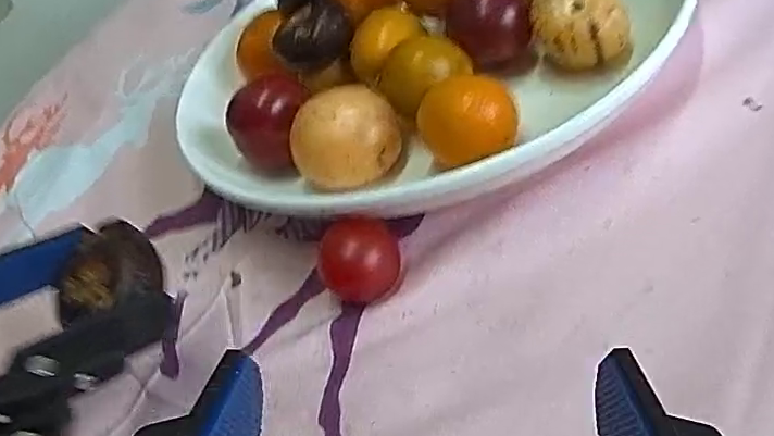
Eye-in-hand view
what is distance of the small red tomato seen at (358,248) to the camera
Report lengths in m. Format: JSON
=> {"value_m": 0.224}
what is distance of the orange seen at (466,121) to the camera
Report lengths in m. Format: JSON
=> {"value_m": 0.233}
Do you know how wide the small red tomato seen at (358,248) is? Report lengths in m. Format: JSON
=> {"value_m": 0.029}
